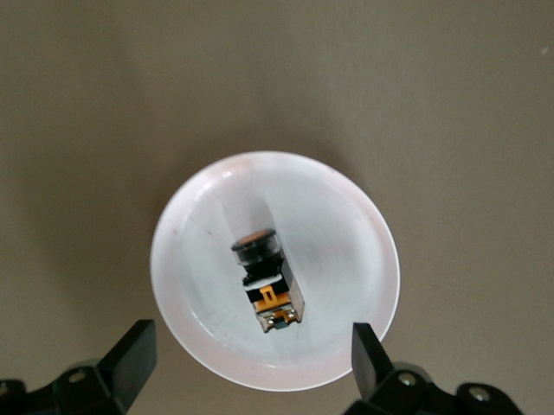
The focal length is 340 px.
The forward distance from the fingertips along the gripper's pointing direction to the plate @ (335, 237) is 9 centimeters.
The gripper is lined up with the plate @ (335, 237) once it moves 5 centimeters to the right and 3 centimeters up.
